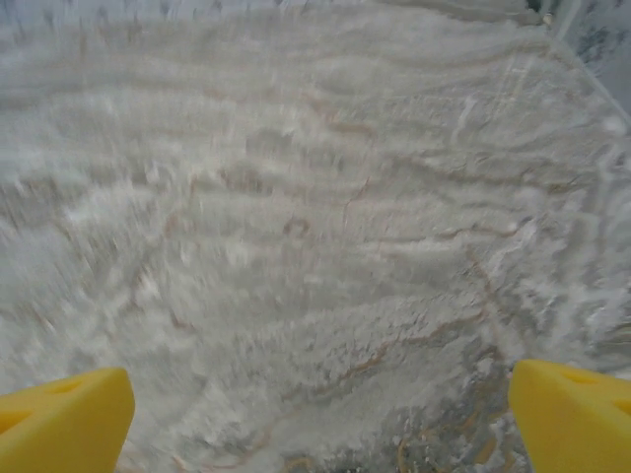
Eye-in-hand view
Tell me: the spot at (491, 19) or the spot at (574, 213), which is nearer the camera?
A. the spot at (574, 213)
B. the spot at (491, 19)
A

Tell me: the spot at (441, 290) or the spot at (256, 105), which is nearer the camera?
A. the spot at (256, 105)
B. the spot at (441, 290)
B

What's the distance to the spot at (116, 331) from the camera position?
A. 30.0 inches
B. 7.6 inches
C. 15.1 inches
B

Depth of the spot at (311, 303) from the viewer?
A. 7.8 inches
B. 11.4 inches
A

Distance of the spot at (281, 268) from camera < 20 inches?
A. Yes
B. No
A

